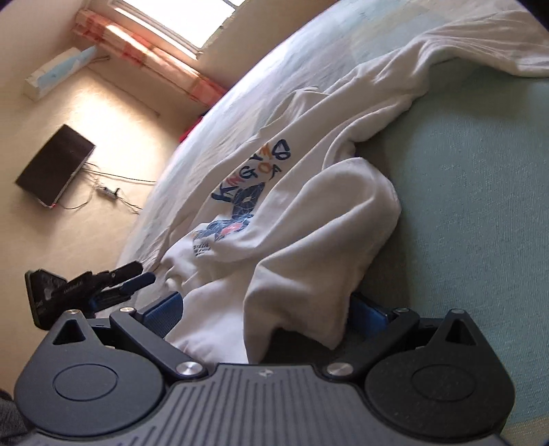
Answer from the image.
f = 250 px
the bed at [480, 171] depth: 10 cm
camera range to the surface at [143, 372]: 5 cm
camera depth of the surface at [416, 244]: 12 cm
range to the surface at [163, 86]: 233 cm
